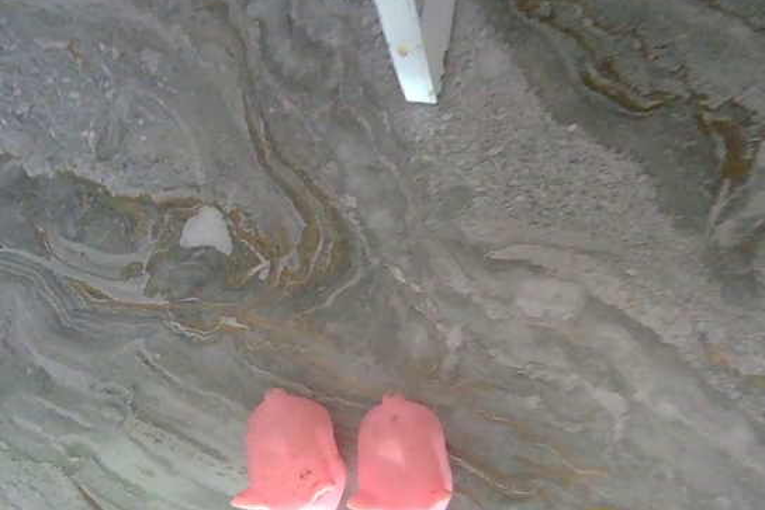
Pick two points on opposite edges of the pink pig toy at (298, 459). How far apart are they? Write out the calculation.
Physical size ≈ 3.3 cm
Edge pixels: (247, 450), (345, 469)
Apparent size = √((345 - 247)² + (469 - 450)²) = 100 px
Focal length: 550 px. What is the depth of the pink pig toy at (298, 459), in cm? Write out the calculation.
Depth = focal length × physical size / apparent size = 550 × 3.3 / 100 = 18.1 cm
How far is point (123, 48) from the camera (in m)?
0.221
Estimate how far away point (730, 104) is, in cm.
19.9
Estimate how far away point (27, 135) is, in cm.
22.2
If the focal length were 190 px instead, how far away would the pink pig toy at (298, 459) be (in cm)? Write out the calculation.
Depth = focal length × physical size / apparent size = 190 × 3.3 / 100 = 6.3 cm
